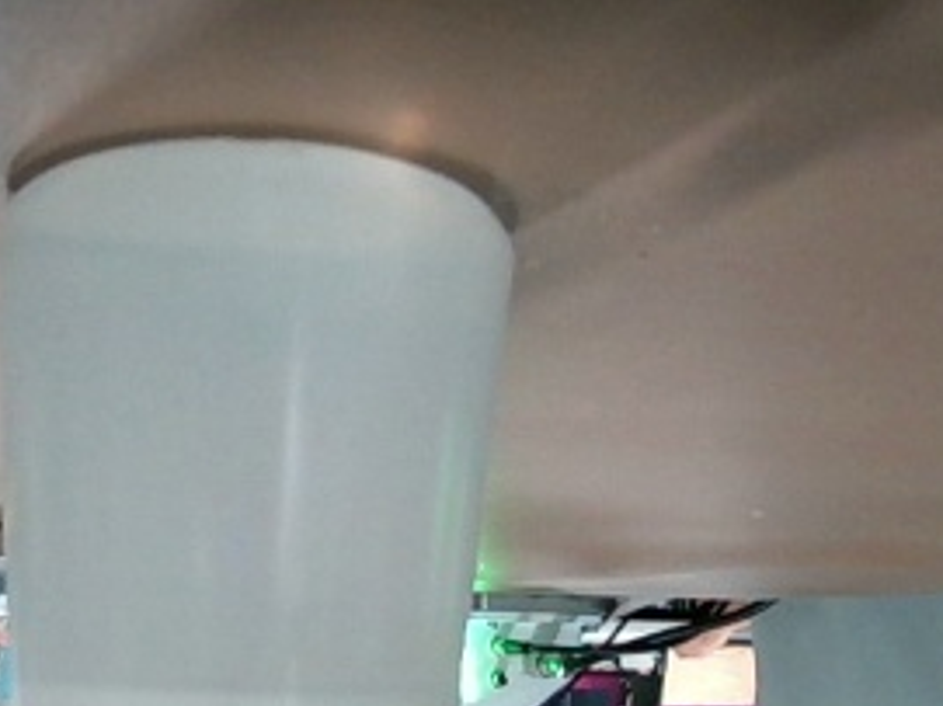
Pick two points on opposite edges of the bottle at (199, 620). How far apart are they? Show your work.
Physical size ≈ 5.6 cm
Edge pixels: (12, 620), (464, 620)
Size in pixels = 464 − 12 = 452 px
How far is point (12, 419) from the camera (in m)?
0.18
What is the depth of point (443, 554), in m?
0.17
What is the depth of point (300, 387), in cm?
15.7
